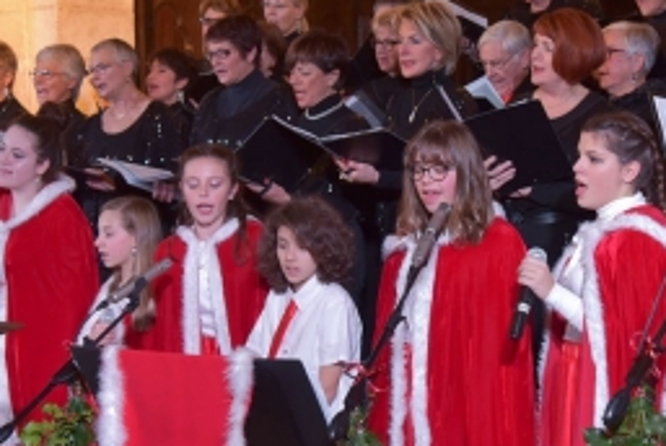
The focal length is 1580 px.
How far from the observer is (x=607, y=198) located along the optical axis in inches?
164

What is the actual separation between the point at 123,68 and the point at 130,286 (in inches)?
78.6

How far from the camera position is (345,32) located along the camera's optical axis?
1107 cm

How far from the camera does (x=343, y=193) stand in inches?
215

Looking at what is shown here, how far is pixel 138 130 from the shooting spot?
6.18 meters

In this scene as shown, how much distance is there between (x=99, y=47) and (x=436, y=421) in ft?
8.64

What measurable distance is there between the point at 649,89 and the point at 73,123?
104 inches

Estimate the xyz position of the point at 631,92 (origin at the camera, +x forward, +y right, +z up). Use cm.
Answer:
(530, 101, 44)

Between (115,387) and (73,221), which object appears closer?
(115,387)

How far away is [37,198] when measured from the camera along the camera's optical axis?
5.43m

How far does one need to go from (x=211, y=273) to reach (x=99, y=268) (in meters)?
0.92

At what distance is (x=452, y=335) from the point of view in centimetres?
429

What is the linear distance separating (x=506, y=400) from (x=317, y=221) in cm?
76

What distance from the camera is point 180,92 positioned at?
6458 mm

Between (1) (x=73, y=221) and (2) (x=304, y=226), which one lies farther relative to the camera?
(1) (x=73, y=221)

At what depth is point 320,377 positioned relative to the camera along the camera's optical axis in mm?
4449

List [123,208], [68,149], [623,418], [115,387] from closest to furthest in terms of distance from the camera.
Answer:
[623,418], [115,387], [123,208], [68,149]

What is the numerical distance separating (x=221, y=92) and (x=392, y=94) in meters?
0.69

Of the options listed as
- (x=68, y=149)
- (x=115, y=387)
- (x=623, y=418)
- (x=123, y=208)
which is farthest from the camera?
(x=68, y=149)

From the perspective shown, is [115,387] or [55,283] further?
[55,283]

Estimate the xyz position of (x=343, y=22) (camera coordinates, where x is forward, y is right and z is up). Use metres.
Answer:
(11.07, 0.07, 1.41)

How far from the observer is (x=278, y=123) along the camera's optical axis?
4.93m

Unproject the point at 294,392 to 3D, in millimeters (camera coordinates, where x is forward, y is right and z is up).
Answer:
(3731, -92, -401)
